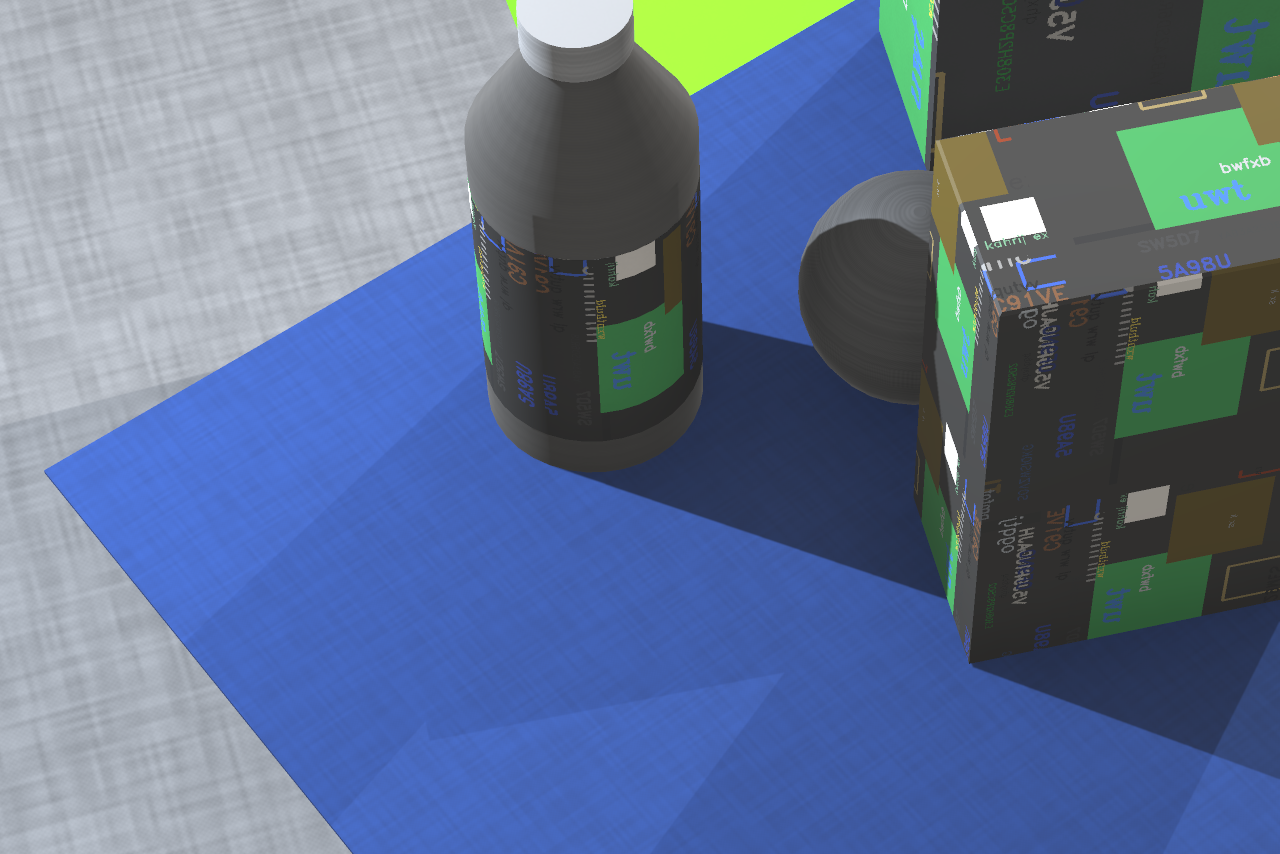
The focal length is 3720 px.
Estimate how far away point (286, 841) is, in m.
1.747
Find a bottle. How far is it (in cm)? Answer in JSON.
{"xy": [587, 240], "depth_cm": 97.9}
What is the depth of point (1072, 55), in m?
1.092
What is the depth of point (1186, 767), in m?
1.000
